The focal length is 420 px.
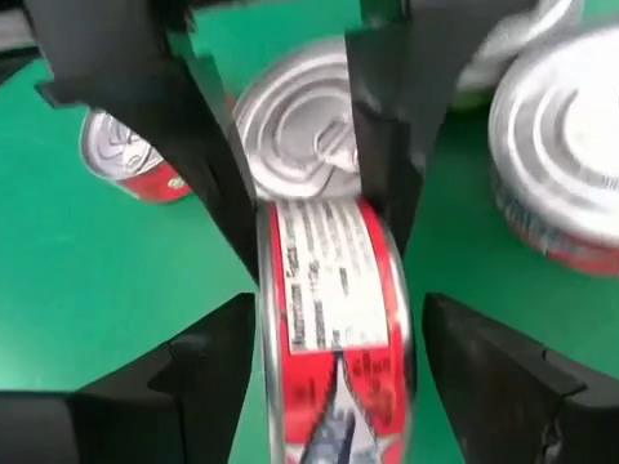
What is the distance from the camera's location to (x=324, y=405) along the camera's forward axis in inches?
3.56

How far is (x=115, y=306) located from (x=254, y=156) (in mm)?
115

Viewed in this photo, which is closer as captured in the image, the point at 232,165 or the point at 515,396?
the point at 515,396

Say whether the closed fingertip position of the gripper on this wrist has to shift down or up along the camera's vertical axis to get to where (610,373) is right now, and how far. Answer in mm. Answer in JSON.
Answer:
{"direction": "down", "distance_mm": 25}

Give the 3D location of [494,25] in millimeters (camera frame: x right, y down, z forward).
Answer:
(38, -43, 87)

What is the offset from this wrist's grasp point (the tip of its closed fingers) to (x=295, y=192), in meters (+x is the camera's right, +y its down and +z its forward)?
(-0.014, -0.036, 0.056)

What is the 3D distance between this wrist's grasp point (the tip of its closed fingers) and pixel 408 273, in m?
0.066

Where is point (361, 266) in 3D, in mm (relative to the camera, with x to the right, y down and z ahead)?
(12, 8, 99)

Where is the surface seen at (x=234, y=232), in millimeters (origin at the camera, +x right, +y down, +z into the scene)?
(-20, 0, 110)

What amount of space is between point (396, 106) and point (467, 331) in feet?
0.171

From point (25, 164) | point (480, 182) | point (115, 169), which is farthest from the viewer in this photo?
point (25, 164)

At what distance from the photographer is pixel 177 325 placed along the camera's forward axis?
20.1 cm

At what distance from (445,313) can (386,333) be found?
1.4 centimetres

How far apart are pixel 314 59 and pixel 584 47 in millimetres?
101

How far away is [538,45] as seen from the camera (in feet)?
0.486

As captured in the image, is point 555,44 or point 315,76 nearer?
point 555,44

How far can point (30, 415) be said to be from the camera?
35 millimetres

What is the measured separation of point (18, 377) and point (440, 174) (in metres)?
0.247

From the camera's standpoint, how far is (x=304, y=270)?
9.7 centimetres

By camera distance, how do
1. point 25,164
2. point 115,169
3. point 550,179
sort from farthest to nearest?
point 25,164, point 115,169, point 550,179

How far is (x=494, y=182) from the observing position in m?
0.154

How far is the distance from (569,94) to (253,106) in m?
0.123

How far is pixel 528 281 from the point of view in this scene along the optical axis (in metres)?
0.151

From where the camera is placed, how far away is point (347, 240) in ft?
0.337

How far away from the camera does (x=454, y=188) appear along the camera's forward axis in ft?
0.570

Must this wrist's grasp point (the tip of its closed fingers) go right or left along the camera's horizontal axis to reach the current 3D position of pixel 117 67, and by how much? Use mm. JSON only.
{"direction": "left", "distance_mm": 45}

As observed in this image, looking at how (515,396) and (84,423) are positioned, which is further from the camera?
(515,396)
